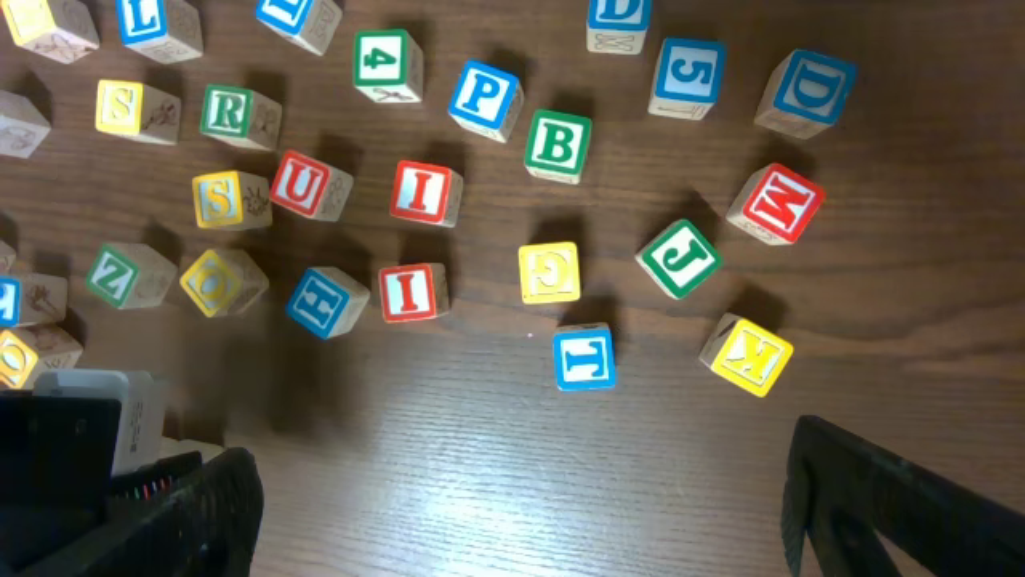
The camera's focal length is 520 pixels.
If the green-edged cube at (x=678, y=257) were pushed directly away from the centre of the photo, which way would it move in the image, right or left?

right

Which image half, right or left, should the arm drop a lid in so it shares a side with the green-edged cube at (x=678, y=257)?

right

